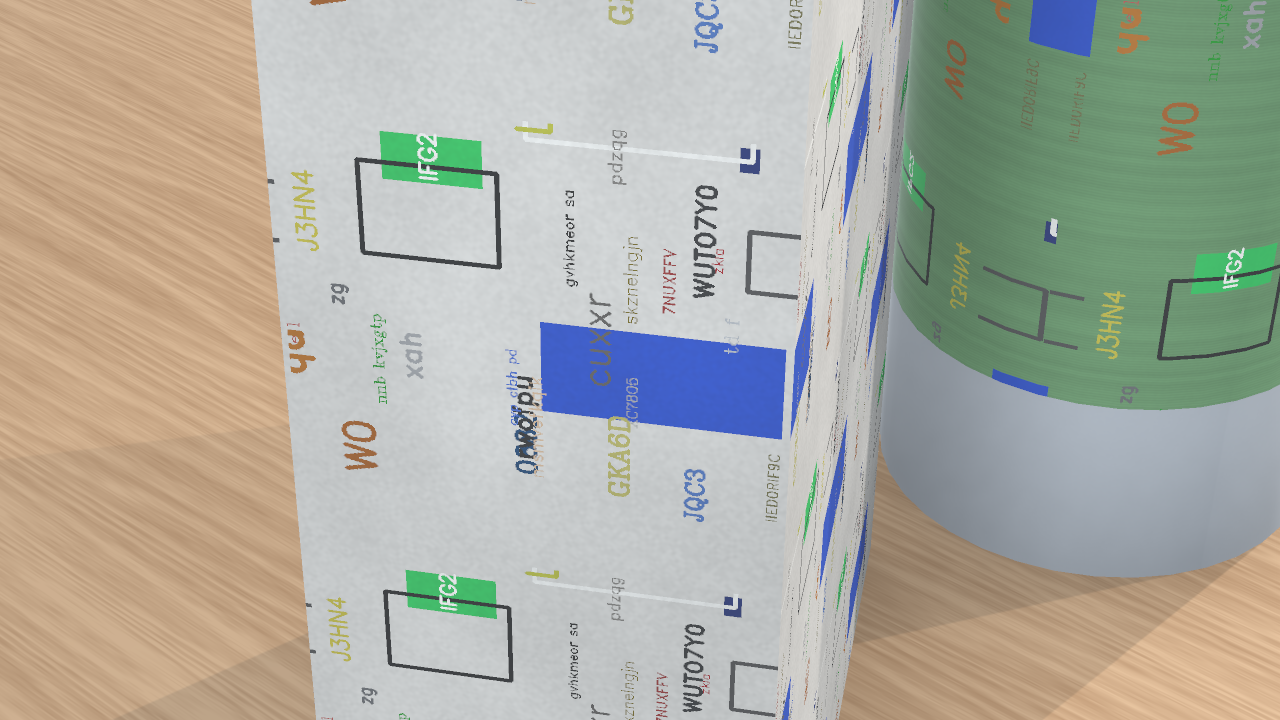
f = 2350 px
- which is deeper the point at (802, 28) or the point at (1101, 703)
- The point at (1101, 703) is farther.
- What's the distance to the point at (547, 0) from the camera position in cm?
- 24.3 centimeters, roughly.
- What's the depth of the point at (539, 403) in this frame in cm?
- About 27.1 centimeters.
